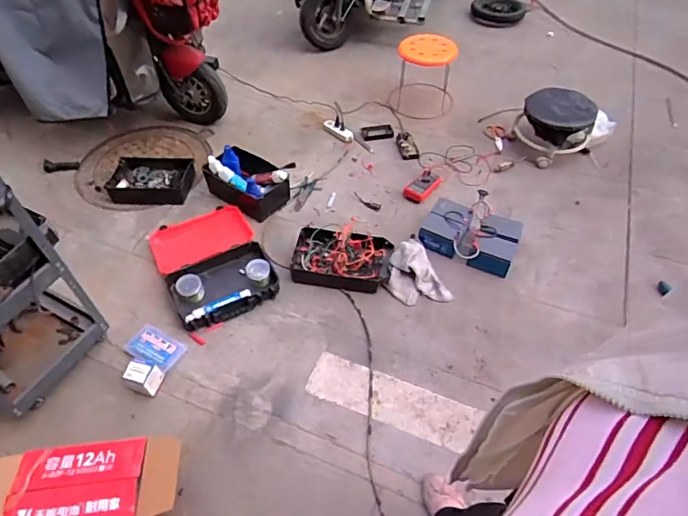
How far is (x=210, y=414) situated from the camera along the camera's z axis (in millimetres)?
1373

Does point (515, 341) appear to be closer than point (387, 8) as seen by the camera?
Yes

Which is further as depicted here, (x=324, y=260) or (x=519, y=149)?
(x=519, y=149)

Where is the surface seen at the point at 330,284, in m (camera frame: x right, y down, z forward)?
(-0.047, 0.092, 1.645)

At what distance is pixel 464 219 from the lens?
175.1cm

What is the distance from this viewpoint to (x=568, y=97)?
2071 millimetres

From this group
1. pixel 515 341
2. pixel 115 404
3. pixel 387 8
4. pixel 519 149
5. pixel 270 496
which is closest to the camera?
pixel 270 496

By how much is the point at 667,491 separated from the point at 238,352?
4.592 ft

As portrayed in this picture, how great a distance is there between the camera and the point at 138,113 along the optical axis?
2.065 metres

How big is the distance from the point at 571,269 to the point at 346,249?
0.826 metres

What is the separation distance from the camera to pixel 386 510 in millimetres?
1218

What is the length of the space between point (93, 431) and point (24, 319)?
43.6 cm

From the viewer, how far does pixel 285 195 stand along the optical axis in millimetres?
1865

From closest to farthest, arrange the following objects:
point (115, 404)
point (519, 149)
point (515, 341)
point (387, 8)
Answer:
point (115, 404)
point (515, 341)
point (519, 149)
point (387, 8)

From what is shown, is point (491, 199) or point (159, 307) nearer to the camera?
point (159, 307)

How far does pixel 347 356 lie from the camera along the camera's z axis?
59.13 inches

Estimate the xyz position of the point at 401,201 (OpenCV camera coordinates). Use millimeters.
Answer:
(233, -226, 1914)

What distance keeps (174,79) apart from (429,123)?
114.9cm

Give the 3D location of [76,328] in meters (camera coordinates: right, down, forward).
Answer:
(-0.834, 0.218, 1.481)

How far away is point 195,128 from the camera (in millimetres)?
2160

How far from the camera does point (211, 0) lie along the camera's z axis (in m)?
1.791

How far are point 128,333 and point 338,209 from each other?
2.901ft

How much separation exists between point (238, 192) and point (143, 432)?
0.896 metres
